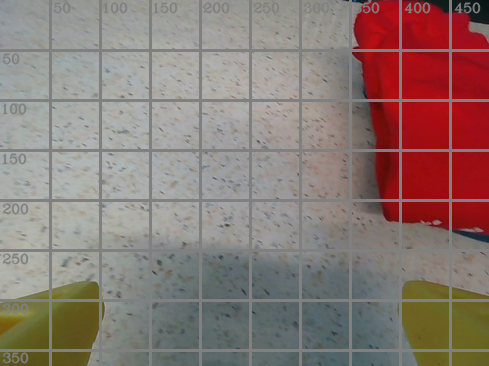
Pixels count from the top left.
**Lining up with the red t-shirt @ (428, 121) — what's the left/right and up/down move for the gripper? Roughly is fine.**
9 cm right, 4 cm up

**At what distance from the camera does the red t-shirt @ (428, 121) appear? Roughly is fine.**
approx. 15 cm

